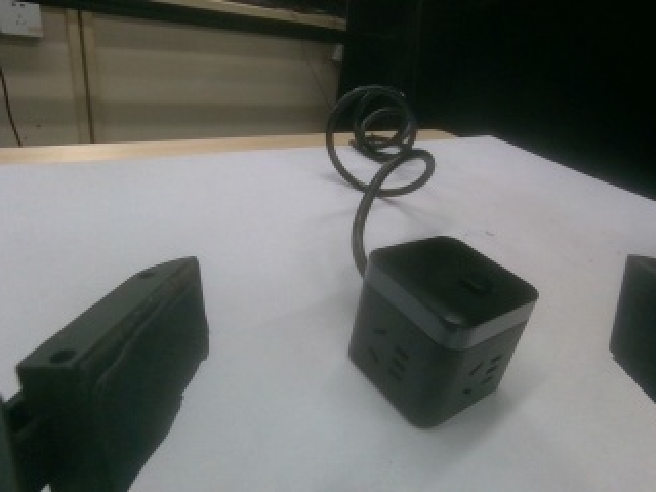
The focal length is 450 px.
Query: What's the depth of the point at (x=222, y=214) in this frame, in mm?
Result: 330 millimeters
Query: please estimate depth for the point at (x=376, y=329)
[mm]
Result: 196 millimeters
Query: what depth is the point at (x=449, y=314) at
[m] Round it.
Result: 0.16 meters
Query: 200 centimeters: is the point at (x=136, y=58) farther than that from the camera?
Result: no
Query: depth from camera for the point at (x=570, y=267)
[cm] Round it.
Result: 34 centimeters
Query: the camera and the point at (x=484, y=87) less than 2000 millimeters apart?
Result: yes
